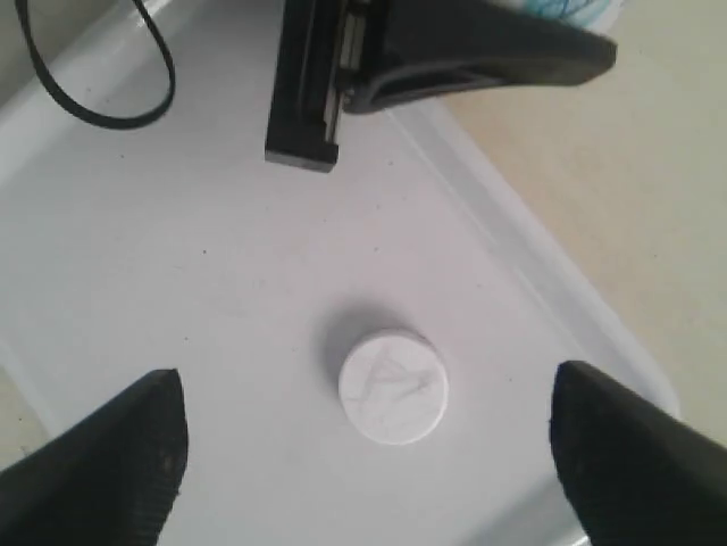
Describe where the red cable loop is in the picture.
The cable loop is black, at top left.
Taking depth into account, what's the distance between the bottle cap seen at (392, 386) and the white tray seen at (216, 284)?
7.9 centimetres.
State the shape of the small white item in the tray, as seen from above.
Round
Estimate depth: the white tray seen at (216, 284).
21.9 centimetres.
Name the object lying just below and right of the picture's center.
A white cap
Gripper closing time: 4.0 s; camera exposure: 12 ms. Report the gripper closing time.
The gripper closing time is 4.0 s.
